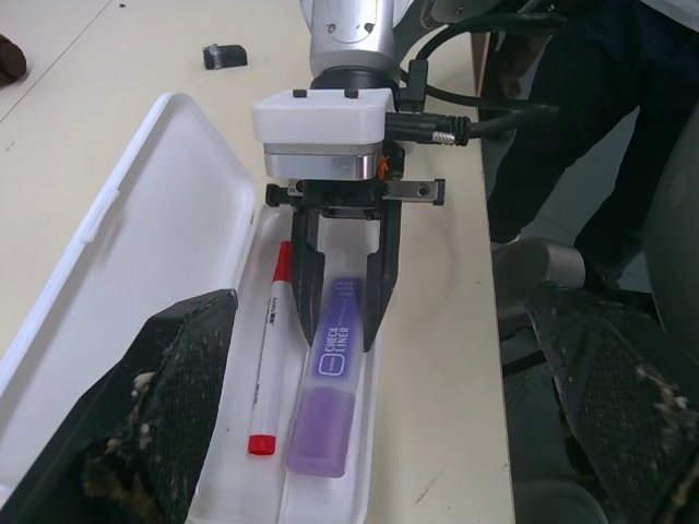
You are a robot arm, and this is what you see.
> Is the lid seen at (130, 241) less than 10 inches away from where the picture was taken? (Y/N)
Y
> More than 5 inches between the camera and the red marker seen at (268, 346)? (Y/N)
Y
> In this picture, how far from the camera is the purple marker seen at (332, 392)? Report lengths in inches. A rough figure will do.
8 inches
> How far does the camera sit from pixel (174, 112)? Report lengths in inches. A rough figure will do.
9 inches
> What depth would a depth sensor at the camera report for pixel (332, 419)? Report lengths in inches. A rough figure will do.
8 inches
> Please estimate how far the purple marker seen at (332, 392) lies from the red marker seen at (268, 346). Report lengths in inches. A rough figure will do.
2 inches
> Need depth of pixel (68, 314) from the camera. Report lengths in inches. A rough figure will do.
7 inches
